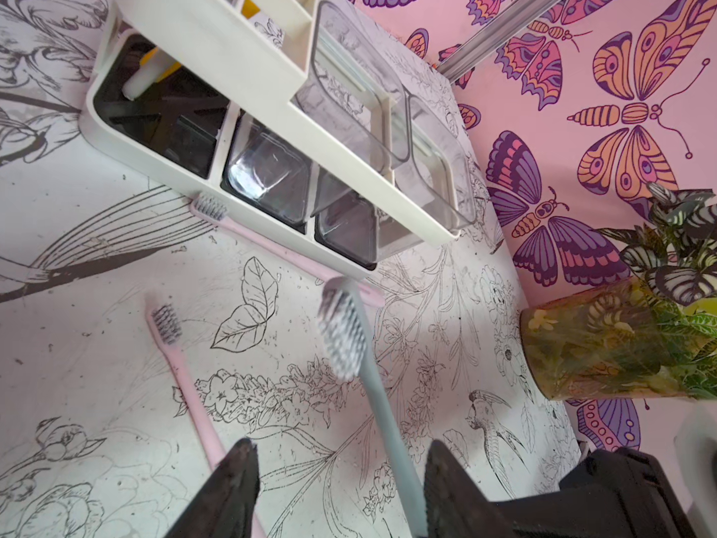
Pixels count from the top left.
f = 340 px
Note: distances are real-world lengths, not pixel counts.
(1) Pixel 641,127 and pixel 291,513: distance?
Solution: A string stretched from pixel 641,127 to pixel 291,513 would measure 27.6 in.
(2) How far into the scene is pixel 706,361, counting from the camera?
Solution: From the lens, pixel 706,361 is about 16.2 in away.
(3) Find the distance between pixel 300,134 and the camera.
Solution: Pixel 300,134 is at a depth of 6.6 in.
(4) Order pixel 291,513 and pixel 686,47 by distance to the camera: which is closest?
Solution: Between pixel 291,513 and pixel 686,47, the one more in the foreground is pixel 291,513.
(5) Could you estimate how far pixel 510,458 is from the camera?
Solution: The z-distance from the camera to pixel 510,458 is 16.1 in.
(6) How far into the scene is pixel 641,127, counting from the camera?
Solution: Pixel 641,127 lies at roughly 22.1 in from the camera.
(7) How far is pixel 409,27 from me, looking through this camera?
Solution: The distance from the camera to pixel 409,27 comes out to 23.9 in.
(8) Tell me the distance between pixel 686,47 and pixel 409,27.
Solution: The actual distance between pixel 686,47 and pixel 409,27 is close to 16.4 in.
